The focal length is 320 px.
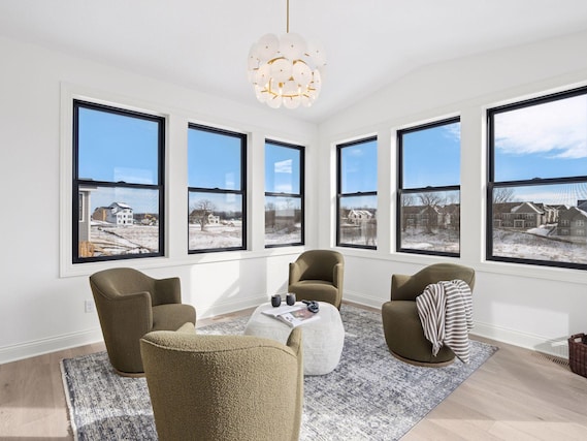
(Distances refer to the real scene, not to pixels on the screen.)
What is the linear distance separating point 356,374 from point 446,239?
2.22 meters

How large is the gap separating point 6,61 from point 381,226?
14.2 ft

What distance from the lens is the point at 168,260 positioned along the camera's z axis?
3.91 meters

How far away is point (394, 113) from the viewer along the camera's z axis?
14.2 feet

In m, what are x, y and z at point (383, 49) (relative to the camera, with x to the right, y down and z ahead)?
(0.99, -1.88, 3.52)

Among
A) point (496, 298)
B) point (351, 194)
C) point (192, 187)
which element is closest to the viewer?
point (496, 298)

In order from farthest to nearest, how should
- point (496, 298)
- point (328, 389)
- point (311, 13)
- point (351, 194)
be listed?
point (351, 194), point (496, 298), point (311, 13), point (328, 389)

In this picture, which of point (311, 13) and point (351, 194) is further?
point (351, 194)

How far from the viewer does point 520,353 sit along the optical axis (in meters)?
3.01

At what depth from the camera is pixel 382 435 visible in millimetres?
1905

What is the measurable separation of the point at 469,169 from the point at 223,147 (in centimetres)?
316

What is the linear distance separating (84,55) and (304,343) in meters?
3.43

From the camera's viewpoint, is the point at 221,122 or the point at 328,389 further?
the point at 221,122

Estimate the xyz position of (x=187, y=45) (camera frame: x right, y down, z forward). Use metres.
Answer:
(-1.04, -1.71, 3.22)

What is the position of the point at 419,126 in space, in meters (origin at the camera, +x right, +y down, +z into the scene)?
(1.68, -1.25, 4.25)

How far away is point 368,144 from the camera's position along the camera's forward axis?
16.2 feet

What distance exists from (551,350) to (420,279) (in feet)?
4.41

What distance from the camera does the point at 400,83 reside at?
4246mm

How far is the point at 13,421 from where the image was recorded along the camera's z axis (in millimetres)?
2107

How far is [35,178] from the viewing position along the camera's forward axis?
122 inches

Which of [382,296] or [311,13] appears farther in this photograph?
[382,296]

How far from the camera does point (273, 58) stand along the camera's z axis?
2.24 m

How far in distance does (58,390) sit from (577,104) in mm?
5074
